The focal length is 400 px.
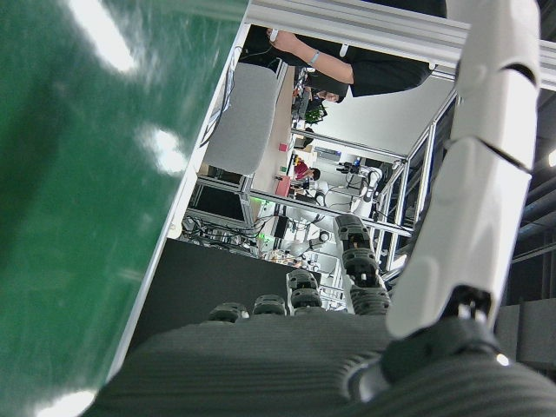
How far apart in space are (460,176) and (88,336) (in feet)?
0.58

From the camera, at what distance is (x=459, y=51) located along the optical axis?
57.5 cm

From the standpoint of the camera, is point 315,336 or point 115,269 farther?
point 115,269

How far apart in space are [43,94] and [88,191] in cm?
4.7

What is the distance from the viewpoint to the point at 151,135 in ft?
0.66

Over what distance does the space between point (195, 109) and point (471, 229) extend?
0.705 ft

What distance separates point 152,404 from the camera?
0.07m

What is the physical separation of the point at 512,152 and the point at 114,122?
0.14 m

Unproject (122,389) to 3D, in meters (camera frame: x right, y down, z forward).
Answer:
(-0.031, 0.035, 0.079)

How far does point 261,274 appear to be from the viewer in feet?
2.12

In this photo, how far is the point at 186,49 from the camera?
217 millimetres

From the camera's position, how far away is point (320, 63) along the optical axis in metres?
1.75

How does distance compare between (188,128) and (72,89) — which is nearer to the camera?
(72,89)

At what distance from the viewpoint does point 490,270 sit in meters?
0.07

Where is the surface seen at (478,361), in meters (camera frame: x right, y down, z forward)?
(0.032, 0.024, 0.064)

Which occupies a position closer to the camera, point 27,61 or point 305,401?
point 305,401

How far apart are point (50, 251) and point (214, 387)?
93 mm

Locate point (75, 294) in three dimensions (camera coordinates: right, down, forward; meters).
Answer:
(-0.083, 0.034, 0.164)

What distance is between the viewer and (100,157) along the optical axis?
0.509 feet

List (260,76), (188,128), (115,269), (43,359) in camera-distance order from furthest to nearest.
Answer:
1. (260,76)
2. (188,128)
3. (115,269)
4. (43,359)

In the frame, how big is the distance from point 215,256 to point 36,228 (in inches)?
21.39

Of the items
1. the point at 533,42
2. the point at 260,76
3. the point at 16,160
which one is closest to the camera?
the point at 533,42

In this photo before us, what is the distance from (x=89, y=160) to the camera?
148 millimetres
